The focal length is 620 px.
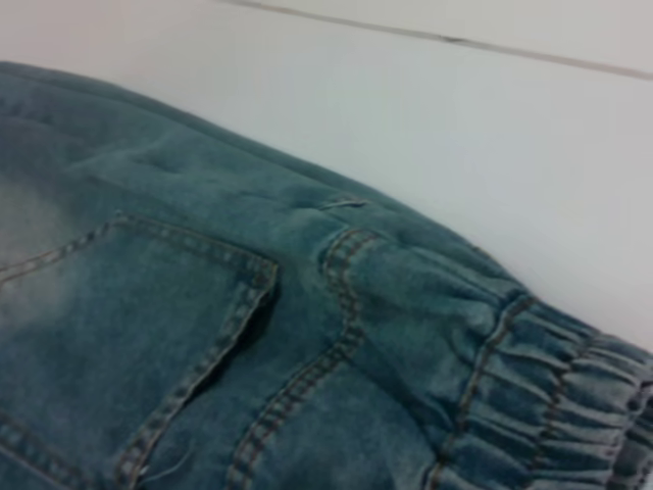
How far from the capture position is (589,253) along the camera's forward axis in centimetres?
25.4

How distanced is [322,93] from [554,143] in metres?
0.13

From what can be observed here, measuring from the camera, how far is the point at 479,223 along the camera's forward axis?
27.3cm

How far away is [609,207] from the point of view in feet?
0.86

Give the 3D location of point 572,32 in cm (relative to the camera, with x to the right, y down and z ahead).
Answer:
(12.5, -11.2, 32.6)

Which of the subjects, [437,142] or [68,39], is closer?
[437,142]

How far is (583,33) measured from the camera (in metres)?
0.32

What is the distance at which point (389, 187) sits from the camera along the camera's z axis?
296mm

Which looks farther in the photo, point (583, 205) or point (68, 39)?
point (68, 39)

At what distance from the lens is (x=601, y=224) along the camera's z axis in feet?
0.85

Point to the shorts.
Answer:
(255,337)

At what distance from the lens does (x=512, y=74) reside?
12.55 inches

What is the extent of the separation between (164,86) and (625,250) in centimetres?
27.2

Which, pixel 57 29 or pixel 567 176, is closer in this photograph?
pixel 567 176

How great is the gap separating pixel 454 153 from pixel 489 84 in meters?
0.05

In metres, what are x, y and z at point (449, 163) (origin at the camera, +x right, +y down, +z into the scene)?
(0.056, -0.039, 0.296)

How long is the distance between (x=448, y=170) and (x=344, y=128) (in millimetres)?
63

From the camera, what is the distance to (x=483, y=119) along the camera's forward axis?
0.31m
